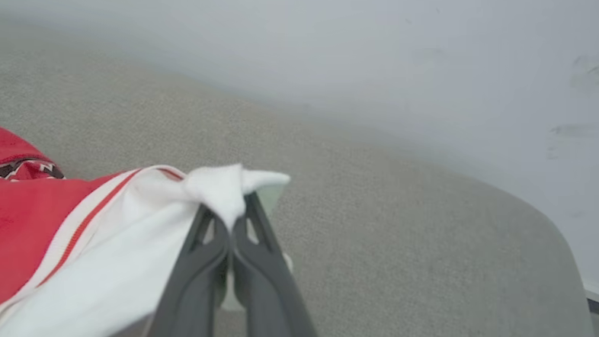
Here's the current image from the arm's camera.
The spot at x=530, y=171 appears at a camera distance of 63.0 centimetres.
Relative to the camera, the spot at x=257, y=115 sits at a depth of 48.4 centimetres.
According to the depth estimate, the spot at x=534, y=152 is 60.4 centimetres from the camera.
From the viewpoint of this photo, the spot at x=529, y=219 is 48.2 centimetres away.
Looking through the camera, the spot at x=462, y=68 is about 54.3 centimetres away.
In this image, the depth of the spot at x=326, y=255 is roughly 36.4 centimetres.
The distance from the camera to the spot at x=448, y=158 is 64.8 centimetres.
